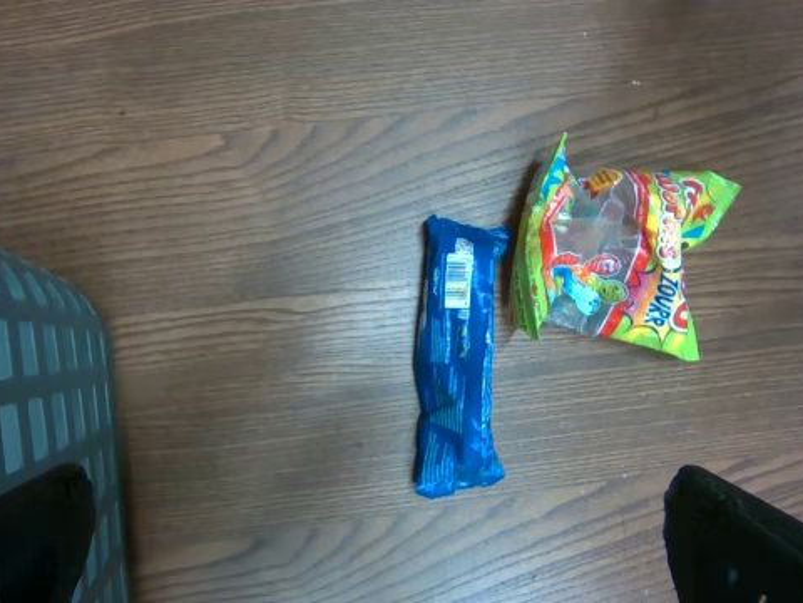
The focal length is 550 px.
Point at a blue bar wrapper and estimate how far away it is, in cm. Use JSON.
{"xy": [457, 463], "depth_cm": 35.4}
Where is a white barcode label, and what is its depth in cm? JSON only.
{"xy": [460, 260], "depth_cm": 36.2}
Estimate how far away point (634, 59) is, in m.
0.41
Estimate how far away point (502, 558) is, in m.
0.38
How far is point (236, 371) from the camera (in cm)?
37.9
